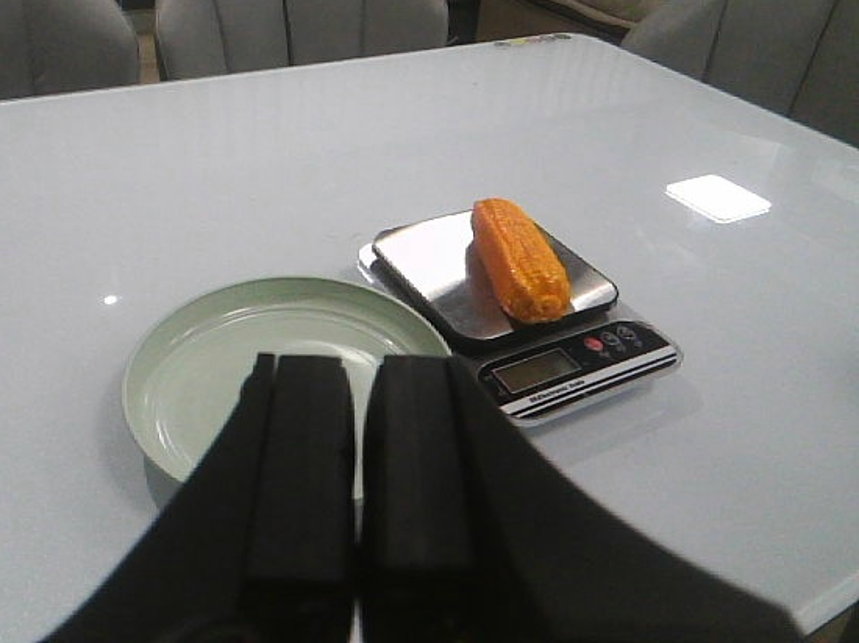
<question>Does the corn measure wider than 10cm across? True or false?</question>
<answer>False</answer>
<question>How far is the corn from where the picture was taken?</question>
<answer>Roughly 47.4cm</answer>
